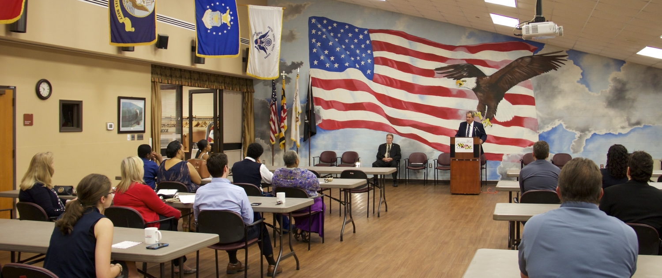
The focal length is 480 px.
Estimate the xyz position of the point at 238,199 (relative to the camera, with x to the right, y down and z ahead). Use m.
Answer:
(-0.75, 0.50, 3.90)

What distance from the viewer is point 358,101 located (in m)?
11.7

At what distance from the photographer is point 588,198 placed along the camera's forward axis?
1795 mm

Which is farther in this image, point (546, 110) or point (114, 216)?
point (546, 110)

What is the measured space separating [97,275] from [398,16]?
391 inches

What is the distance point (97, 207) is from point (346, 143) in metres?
9.44

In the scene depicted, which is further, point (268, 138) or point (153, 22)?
point (268, 138)

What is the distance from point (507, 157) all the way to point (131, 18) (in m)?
8.07

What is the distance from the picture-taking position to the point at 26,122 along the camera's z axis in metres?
6.96

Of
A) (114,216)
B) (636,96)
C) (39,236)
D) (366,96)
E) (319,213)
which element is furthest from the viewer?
(366,96)

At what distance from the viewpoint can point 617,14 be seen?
21.4ft

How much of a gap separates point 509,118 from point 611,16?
4.05 m

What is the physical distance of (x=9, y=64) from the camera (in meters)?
6.71

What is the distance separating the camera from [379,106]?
11578 millimetres

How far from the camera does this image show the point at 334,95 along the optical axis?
1185cm

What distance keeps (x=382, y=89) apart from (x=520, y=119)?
3.19 metres

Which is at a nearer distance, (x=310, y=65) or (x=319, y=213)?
(x=319, y=213)

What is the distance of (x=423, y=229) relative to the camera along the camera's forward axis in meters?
6.34

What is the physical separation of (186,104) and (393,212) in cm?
758

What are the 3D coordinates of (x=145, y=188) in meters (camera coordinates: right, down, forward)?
(-1.56, 0.42, 4.04)

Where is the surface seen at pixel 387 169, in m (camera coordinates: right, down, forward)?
(0.90, 0.48, 7.55)

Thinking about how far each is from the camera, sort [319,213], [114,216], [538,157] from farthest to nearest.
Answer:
1. [319,213]
2. [538,157]
3. [114,216]

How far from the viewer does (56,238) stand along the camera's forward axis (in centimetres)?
252
